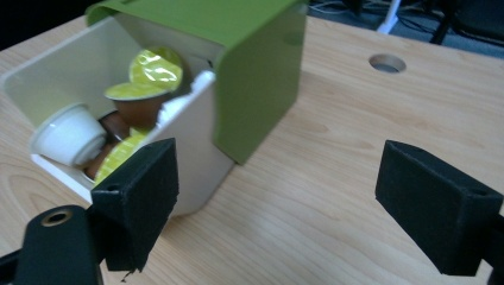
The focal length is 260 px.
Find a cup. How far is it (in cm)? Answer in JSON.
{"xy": [67, 139], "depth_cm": 18.8}
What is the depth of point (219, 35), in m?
0.174
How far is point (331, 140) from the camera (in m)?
0.276
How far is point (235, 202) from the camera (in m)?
0.233
